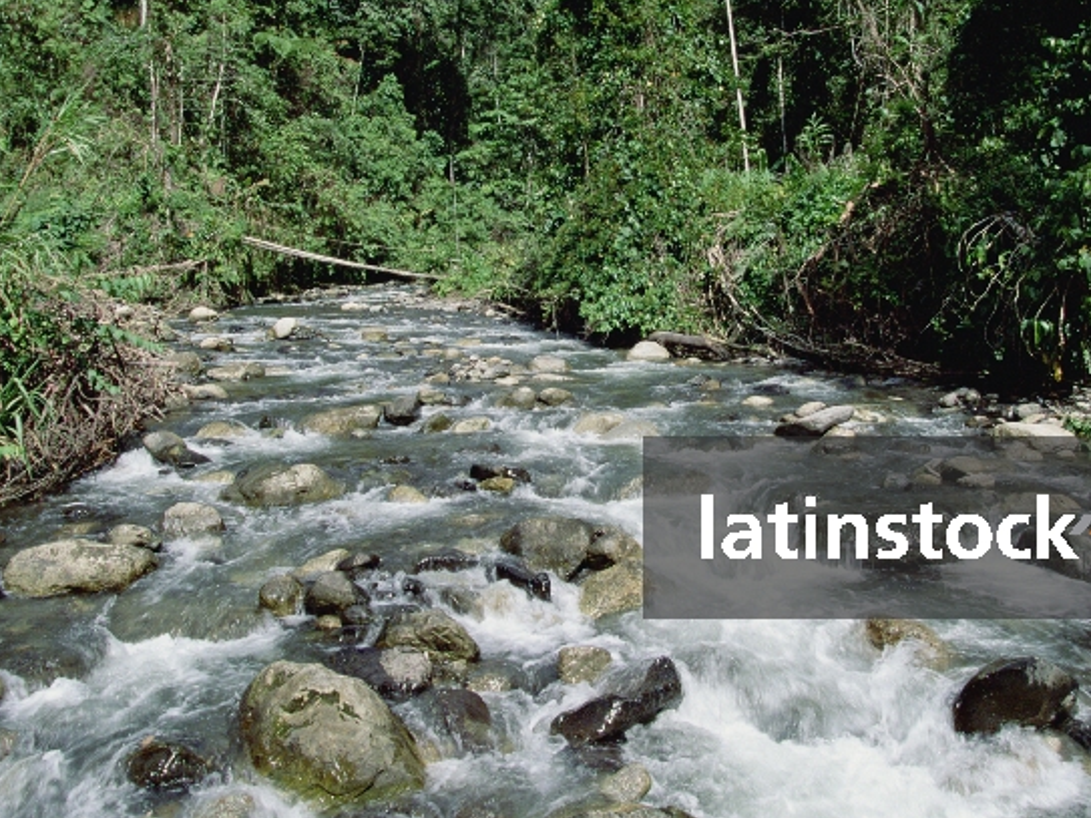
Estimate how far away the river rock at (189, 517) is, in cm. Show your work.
Edges: (161, 522), (223, 520)
Physical span: about 38.0 cm
Span in pixels = sqrt((223 - 161)^2 + (522 - 520)^2) = 62 px
Focal length: about 990 px
Depth = focal length * physical span / span in pixels = 990 * 38.0 / 62 = 606.8 cm
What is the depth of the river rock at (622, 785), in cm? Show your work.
Edges: (599, 784), (651, 784)
Physical span: about 20.1 cm
Span in pixels = 651 - 599 = 52 px
Depth = focal length * physical span / span in pixels = 990 * 20.1 / 52 = 382.7 cm
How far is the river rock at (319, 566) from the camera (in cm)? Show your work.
Edges: (294, 575), (350, 553)
Physical span: about 33.7 cm
Span in pixels = sqrt((350 - 294)^2 + (575 - 553)^2) = 60 px
Depth = focal length * physical span / span in pixels = 990 * 33.7 / 60 = 556.0 cm
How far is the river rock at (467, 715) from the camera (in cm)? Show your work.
Edges: (465, 688), (465, 749)
Physical span: about 26.2 cm
Span in pixels = 749 - 688 = 61 px
Depth = focal length * physical span / span in pixels = 990 * 26.2 / 61 = 425.2 cm
